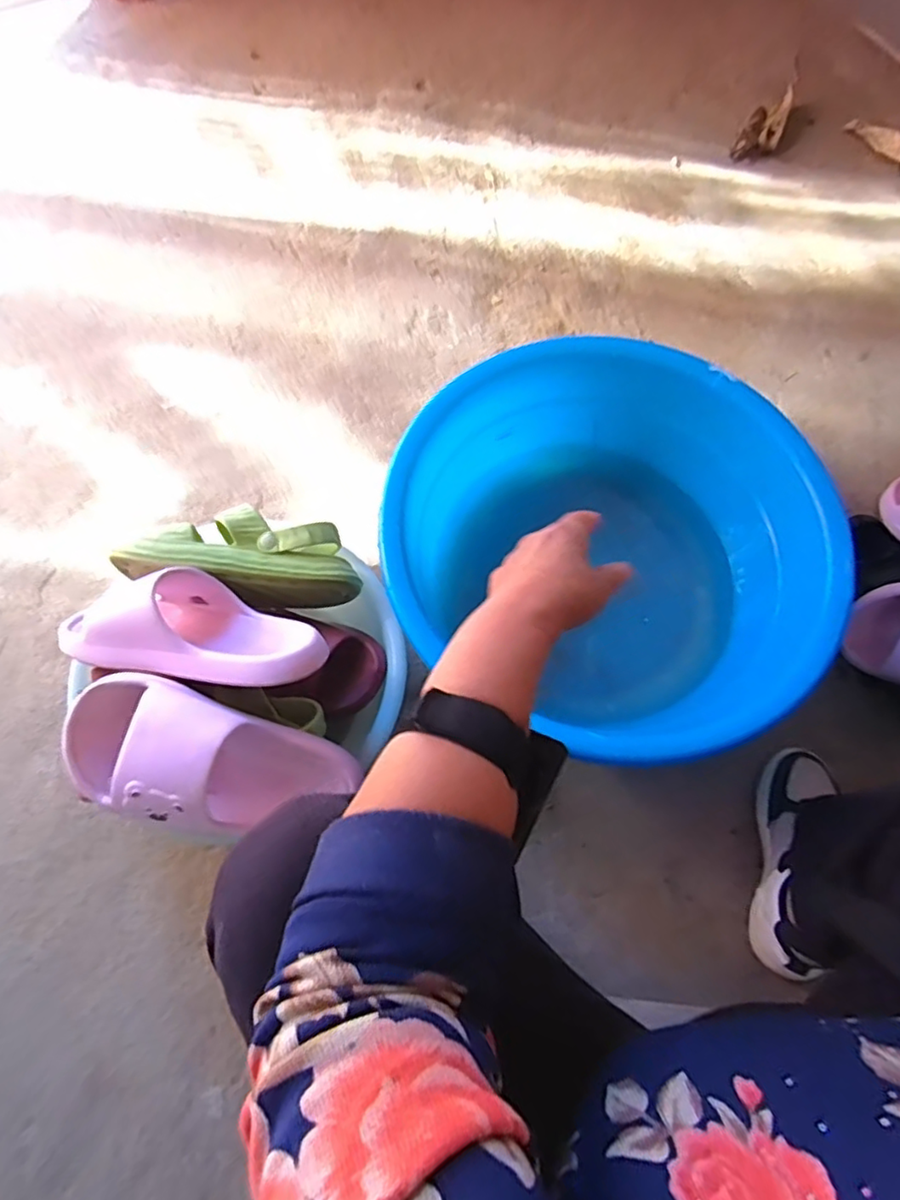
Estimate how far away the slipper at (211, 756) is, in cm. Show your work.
Edge pixels: (74, 700), (351, 793)
True size across the view: about 24.2 cm
Size in pixels = sqrt((351 - 74)^2 + (793 - 700)^2) = 292 px
Focal length: about 620 px
Depth = focal length * true size / size in pixels = 620 * 24.2 / 292 = 51.4 cm
